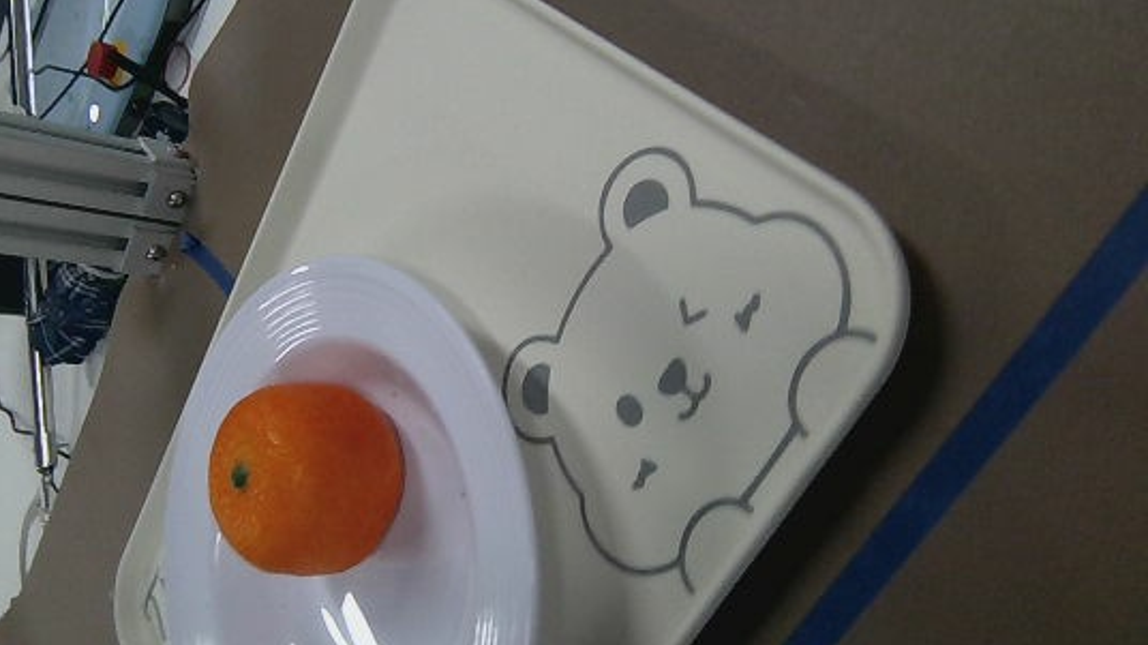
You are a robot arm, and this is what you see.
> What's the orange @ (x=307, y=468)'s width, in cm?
~7.0 centimetres
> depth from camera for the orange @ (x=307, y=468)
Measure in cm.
~33.7 centimetres
